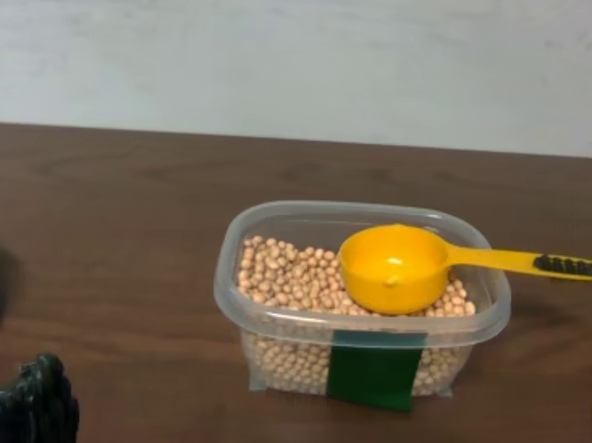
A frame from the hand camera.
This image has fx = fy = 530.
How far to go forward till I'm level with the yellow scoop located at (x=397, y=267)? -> 19 cm.
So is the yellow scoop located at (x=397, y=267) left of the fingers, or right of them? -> Right.
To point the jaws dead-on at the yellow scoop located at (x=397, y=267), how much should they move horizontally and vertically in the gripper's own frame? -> Right: 4 cm and down: 8 cm.
